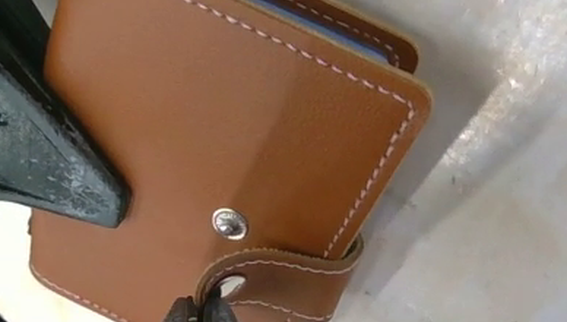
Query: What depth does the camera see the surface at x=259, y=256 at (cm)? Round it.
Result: 14 centimetres
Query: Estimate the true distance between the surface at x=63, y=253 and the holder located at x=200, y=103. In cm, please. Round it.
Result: 7 centimetres
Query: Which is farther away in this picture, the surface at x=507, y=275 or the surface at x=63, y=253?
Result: The surface at x=63, y=253
